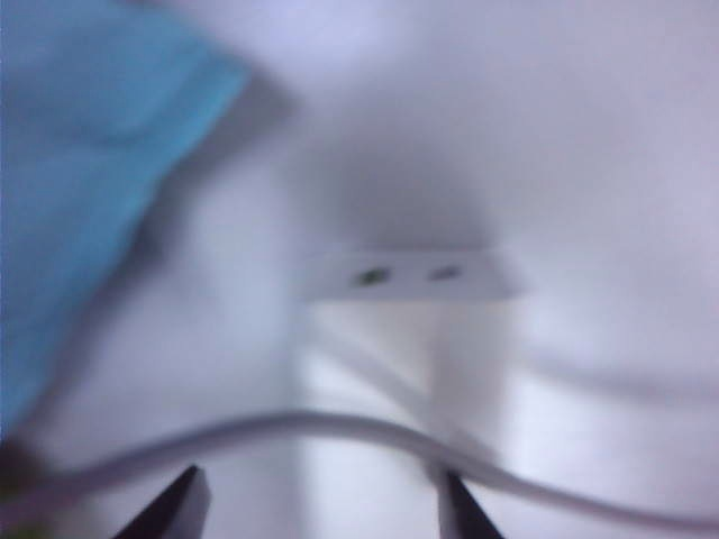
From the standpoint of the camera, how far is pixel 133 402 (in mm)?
147

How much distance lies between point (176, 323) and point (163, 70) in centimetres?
6.4

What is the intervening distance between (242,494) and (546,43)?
0.482ft

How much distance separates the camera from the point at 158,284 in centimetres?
13.5

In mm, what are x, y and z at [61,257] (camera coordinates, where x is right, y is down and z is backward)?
(-78, -3, -130)

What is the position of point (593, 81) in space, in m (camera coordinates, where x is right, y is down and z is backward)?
(0.049, -0.041, -0.111)

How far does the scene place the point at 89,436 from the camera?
0.15m

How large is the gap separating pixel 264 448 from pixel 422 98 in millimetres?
106

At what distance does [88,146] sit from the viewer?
0.12 m

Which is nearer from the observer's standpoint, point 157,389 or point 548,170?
point 548,170

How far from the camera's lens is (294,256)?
5.11 inches

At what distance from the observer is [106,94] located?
118 millimetres

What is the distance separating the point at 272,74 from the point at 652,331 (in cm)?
11.2

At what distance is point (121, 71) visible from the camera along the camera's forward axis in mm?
116

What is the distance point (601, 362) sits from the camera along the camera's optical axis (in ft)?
0.44

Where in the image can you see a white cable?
[337, 434]

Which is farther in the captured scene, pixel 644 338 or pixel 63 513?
pixel 63 513
